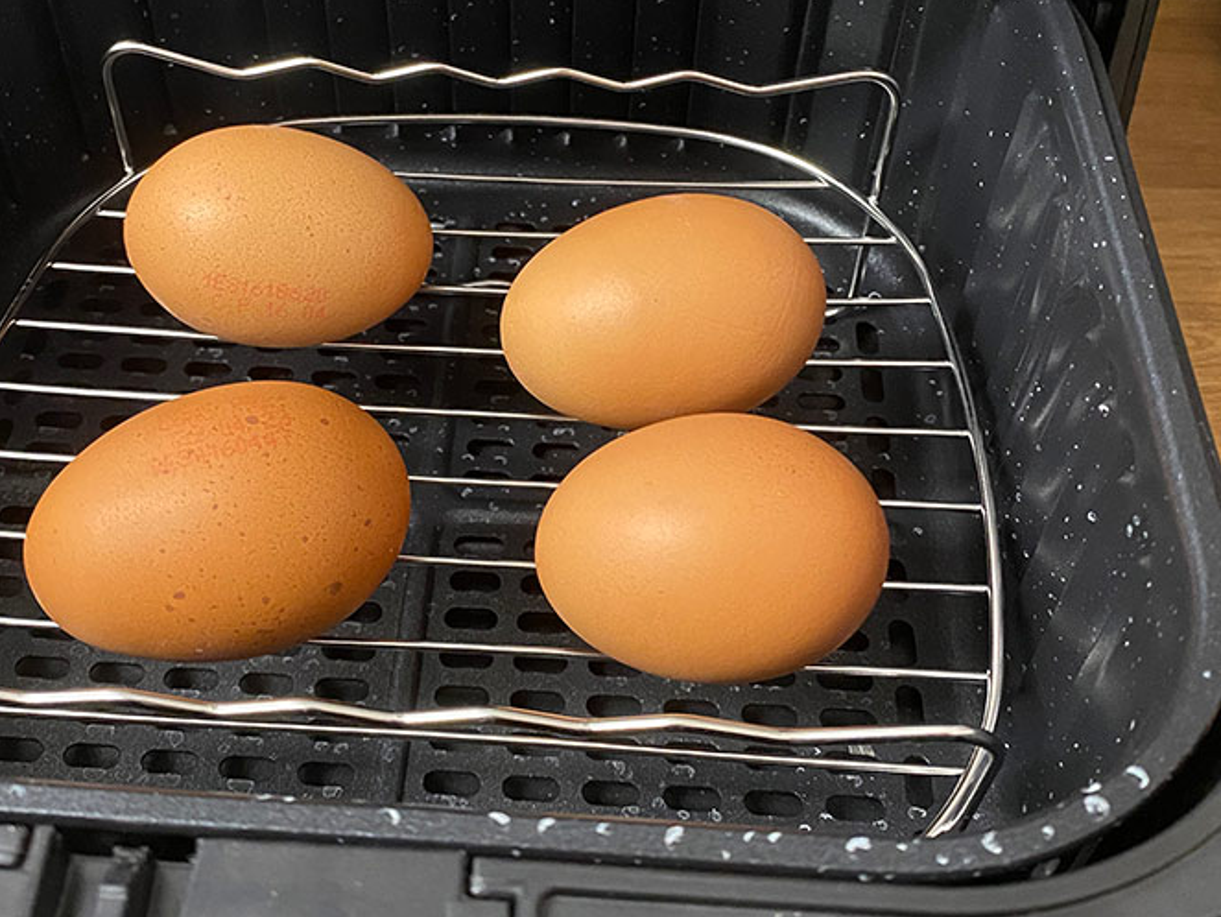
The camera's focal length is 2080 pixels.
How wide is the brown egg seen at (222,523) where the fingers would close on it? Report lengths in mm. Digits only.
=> 41
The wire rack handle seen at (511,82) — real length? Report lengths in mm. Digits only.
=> 152
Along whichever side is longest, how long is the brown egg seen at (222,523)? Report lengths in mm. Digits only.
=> 60
